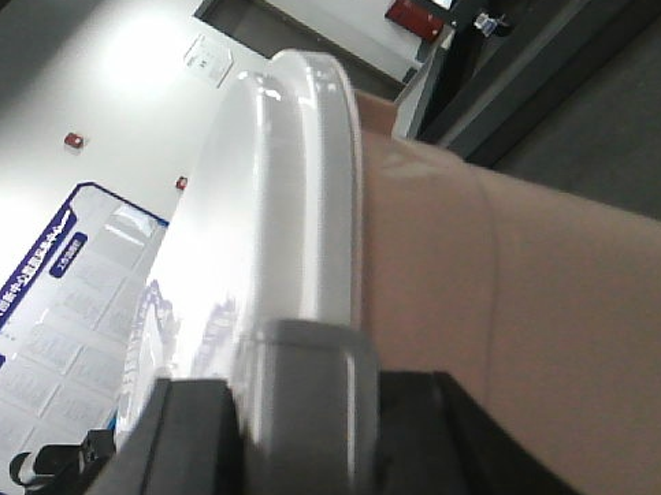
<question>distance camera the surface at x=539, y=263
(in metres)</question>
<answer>About 0.179 metres.</answer>
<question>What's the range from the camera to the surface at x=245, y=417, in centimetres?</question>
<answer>About 9.9 centimetres.</answer>
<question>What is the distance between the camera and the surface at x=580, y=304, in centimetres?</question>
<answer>About 18.1 centimetres.</answer>
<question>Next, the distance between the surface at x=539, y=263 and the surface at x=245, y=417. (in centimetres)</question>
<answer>About 10.6 centimetres.</answer>
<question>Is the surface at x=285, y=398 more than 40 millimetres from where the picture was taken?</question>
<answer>Yes.</answer>
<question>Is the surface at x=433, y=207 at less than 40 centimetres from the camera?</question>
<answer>Yes.</answer>
